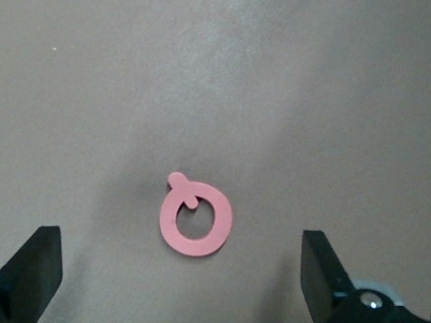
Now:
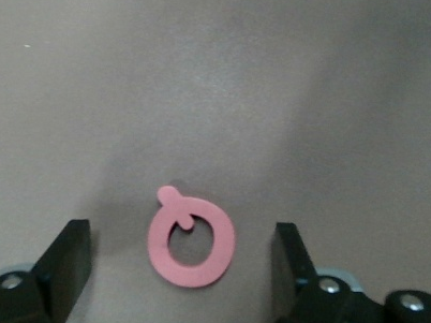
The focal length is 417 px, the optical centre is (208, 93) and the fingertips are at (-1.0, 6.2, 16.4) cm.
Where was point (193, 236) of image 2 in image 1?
[196, 214]
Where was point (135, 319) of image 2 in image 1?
[146, 283]
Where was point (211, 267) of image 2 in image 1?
[212, 240]
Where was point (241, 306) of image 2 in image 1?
[236, 273]
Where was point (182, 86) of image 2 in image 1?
[189, 87]
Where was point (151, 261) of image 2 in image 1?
[162, 233]
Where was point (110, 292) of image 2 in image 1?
[125, 260]
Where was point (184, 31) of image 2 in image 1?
[193, 40]
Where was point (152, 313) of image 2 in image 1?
[161, 278]
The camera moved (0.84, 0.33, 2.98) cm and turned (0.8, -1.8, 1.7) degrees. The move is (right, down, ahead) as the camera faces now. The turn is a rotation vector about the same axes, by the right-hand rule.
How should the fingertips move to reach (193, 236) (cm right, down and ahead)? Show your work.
In image 1: (196, 214)
Lens distortion: small
With the camera's turn undone = (196, 214) rotated by (-0.8, 1.8, -1.7) degrees = (213, 220)
Disparity in x = 213 − 193 = 20 px
Pixels from centre = 213 − 208 = 5 px
Depth = (focal length × move right − pixels from centre × move ahead) ÷ disparity = (417 × 0.84 − 5 × 2.98) ÷ 20 = (350.28 − 14.9) ÷ 20 = 335.38 ÷ 20 = 16.8 cm
Right of the camera = (x − centre x) × depth ÷ focal length = (193 − 208) × 16.8 ÷ 417 = -0.6 cm
Down from the camera = (y − centre y) × depth ÷ focal length = (236 − 93) × 16.8 ÷ 417 = 5.8 cm
Offset = (right, down, depth) − fingertips = (-0.6, 5.8, 16.8) − (-1.0, 6.2, 16.4) = (0.4, -0.4, 0.4) cm
Between the fingers? yes
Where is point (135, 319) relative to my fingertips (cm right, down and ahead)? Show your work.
In image 1: (146, 283)
Lens distortion: small
With the camera's turn undone = (146, 283) rotated by (-0.8, 1.8, -1.7) degrees = (165, 291)
Disparity in x = 165 − 135 = 30 px
Pixels from centre = 165 − 208 = -43 px
Depth = (focal length × move right − pixels from centre × move ahead) ÷ disparity = (417 × 0.84 − (-43) × 2.98) ÷ 30 = (350.28 − (-128.14)) ÷ 30 = 478.42 ÷ 30 = 15.9 cm
Right of the camera = (x − centre x) × depth ÷ focal length = (135 − 208) × 15.9 ÷ 417 = -2.8 cm
Down from the camera = (y − centre y) × depth ÷ focal length = (319 − 93) × 15.9 ÷ 417 = 8.6 cm
Offset = (right, down, depth) − fingertips = (-2.8, 8.6, 15.9) − (-1.0, 6.2, 16.4) = (-1.8, 2.4, -0.5) cm
Between the fingers? no
